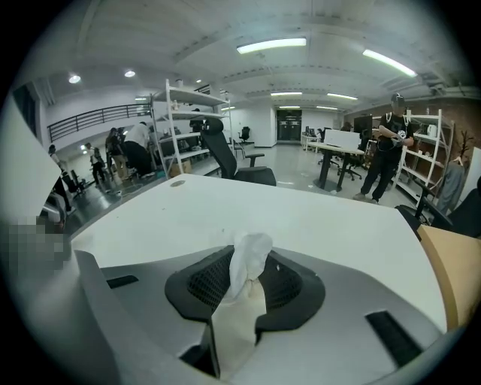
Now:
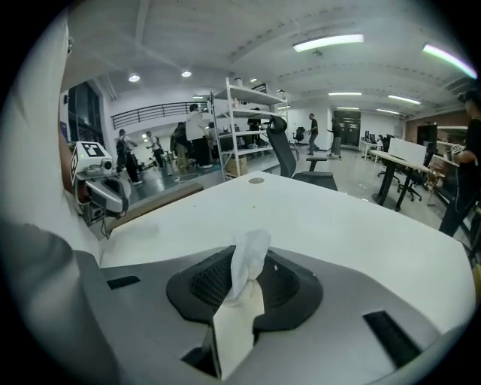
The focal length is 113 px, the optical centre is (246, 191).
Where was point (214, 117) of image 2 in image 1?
[154, 121]
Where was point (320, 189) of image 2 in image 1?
[233, 182]
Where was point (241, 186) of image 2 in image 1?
[161, 192]
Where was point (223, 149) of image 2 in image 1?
[165, 154]
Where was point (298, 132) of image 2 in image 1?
[244, 132]
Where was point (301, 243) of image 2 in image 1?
[191, 235]
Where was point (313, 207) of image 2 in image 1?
[216, 200]
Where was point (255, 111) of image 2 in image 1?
[196, 113]
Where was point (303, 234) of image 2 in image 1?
[195, 228]
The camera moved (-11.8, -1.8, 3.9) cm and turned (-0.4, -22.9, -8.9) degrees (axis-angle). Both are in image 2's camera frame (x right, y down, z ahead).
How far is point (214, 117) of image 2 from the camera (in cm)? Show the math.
Match in image 1: (154, 121)
Lens distortion: too large to triangulate
Depth by eye ≈ 204.2 cm
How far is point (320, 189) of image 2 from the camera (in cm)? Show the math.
Match in image 1: (233, 182)
Lens distortion: too large to triangulate
Depth by eye ≈ 30.4 cm
